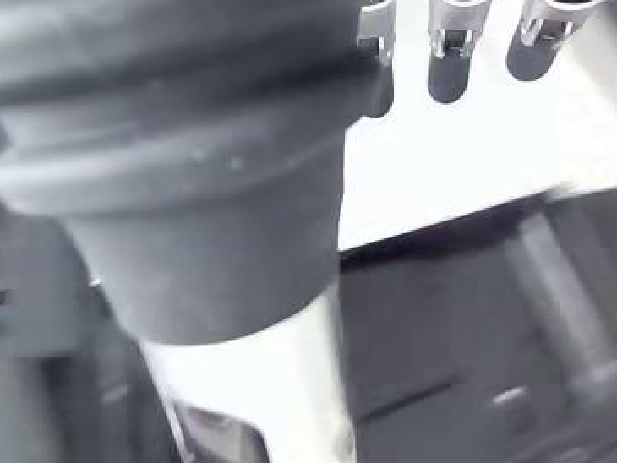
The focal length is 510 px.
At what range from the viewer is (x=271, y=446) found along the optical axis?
66 mm

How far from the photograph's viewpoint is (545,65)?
0.451ft

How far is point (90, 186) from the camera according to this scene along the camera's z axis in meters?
0.058

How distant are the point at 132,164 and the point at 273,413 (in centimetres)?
3.3

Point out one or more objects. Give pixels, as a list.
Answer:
- dishwasher (529, 338)

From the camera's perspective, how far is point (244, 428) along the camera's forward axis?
63 millimetres

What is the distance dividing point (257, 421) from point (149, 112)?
0.125 ft

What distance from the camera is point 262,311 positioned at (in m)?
0.067

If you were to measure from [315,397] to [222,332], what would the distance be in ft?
0.046

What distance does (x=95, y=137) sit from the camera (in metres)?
0.057

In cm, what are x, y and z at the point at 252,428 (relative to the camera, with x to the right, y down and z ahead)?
(-0.6, 2.3, 6.3)

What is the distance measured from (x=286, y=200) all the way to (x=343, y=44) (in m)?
0.020

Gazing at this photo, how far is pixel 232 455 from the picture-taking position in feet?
0.214

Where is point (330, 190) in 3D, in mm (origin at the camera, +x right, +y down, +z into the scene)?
(3, -6, 68)

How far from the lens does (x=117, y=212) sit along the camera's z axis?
0.059 m
